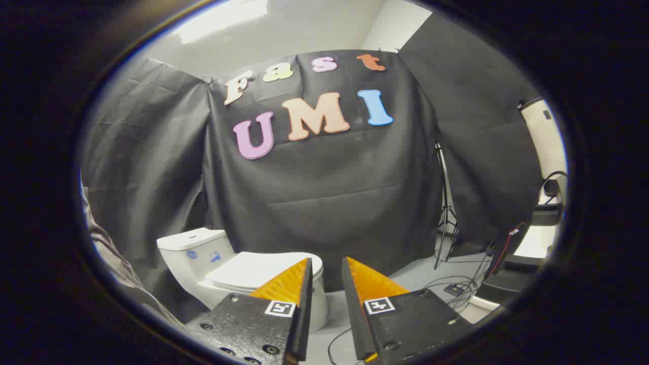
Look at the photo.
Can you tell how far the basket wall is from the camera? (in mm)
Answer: No basket wall in this image.
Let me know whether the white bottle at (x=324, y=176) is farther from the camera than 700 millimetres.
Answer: No white bottle in view.
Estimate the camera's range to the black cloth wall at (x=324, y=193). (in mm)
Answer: Approximately 830 millimetres.
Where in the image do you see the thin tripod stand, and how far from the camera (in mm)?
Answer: (x=446, y=213), 895 millimetres
